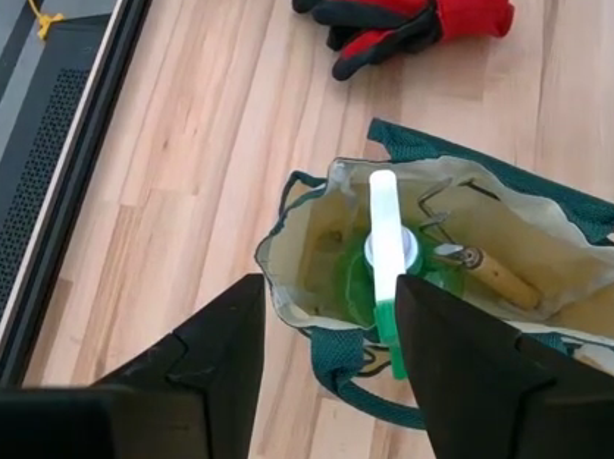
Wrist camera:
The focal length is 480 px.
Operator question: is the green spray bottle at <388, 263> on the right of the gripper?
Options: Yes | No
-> Yes
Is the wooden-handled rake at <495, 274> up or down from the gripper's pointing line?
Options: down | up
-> down
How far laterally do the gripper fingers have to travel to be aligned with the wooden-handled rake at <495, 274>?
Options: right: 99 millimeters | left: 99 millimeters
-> right: 99 millimeters
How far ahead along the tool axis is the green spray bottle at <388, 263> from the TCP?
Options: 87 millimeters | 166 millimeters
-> 87 millimeters
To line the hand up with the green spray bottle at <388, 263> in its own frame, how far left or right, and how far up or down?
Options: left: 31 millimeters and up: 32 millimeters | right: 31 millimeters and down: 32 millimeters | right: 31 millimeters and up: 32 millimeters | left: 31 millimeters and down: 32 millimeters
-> right: 31 millimeters and down: 32 millimeters
